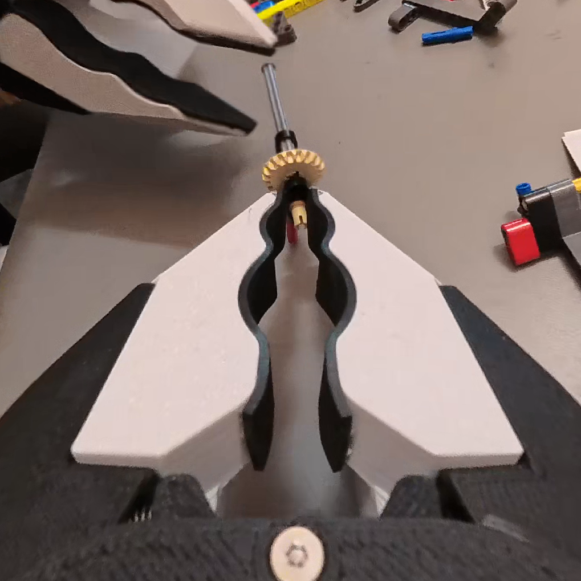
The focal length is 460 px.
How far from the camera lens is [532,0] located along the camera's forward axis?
0.21 metres

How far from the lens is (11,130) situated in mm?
396

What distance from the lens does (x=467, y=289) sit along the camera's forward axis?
0.16m

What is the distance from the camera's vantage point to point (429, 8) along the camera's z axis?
0.719ft

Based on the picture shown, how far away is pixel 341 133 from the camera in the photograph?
215mm

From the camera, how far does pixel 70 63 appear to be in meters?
0.15

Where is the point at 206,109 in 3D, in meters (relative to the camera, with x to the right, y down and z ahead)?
(-0.028, -0.063, 0.151)

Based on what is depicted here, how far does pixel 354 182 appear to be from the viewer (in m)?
0.20

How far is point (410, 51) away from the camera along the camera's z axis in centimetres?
22.1

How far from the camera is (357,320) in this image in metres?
0.09
